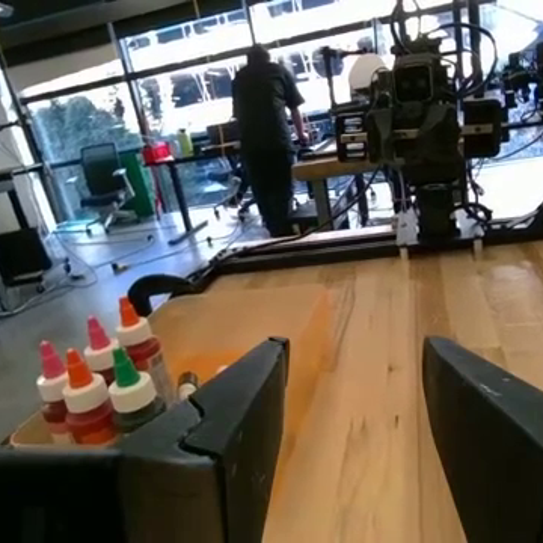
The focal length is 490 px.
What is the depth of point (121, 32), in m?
4.510
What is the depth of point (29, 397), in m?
2.298
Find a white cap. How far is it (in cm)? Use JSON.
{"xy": [133, 397], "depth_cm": 30.6}
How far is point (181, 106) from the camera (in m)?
4.567
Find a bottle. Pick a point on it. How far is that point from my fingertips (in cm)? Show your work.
Where the fingertips would meet: pixel (357, 361), depth ≈ 11.0 cm
Bottle: pixel (86, 391), depth ≈ 31.0 cm
Ahead = object depth − fingertip depth = 31.0 − 11.0 = 20.0 cm
Right of the fingertips ≈ -15.4 cm
Down from the fingertips ≈ 5.4 cm
Total distance = √(ahead² + right² + down²) = √(20.0² + (-15.4)² + 5.4²) = 25.8 cm
